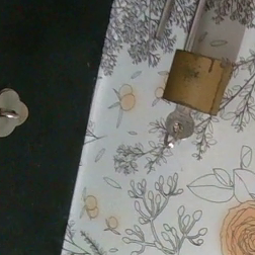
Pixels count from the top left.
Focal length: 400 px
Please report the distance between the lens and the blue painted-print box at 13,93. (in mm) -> 198 mm
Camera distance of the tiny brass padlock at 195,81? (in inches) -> 7.2 in
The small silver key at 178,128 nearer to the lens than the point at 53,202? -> Yes
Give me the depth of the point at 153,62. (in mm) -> 216 mm
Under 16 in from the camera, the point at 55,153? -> Yes
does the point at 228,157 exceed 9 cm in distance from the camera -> Yes
